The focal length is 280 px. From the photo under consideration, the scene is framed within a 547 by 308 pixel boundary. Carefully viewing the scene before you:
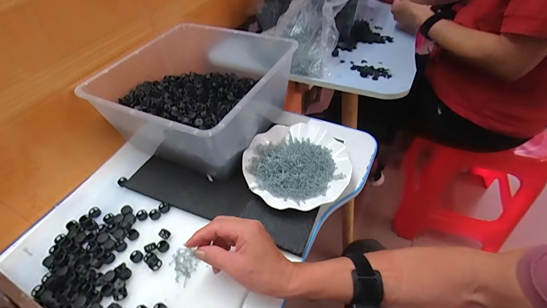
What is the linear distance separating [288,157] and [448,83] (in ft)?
1.550

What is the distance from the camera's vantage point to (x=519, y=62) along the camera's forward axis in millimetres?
542

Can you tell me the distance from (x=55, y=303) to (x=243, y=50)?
596 millimetres

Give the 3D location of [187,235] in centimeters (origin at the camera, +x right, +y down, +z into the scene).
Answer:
(-13.6, 12.8, 44.5)

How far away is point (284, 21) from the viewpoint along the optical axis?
0.688 meters

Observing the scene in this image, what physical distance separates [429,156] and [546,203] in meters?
0.753

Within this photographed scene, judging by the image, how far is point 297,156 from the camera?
1.649ft

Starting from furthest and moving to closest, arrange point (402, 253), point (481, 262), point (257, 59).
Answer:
point (257, 59)
point (402, 253)
point (481, 262)

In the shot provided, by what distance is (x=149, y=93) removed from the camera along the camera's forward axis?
533 millimetres

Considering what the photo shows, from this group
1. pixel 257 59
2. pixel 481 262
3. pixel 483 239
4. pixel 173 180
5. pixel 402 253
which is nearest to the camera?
pixel 481 262

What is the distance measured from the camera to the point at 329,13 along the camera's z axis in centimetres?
59.0

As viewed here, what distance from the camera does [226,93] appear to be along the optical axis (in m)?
0.616

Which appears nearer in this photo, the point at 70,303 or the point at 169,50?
the point at 70,303

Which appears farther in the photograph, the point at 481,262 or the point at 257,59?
the point at 257,59

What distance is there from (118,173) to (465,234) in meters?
1.078

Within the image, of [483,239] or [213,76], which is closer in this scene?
[213,76]

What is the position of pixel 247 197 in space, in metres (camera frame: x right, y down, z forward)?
(-0.043, 0.072, 0.472)

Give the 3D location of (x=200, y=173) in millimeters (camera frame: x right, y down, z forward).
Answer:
(-133, 35, 514)

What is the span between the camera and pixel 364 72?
0.599 meters

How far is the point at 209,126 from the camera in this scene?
1.622ft

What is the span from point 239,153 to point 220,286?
211 mm

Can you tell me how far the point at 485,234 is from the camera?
36.95 inches

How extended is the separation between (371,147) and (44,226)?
0.598 meters
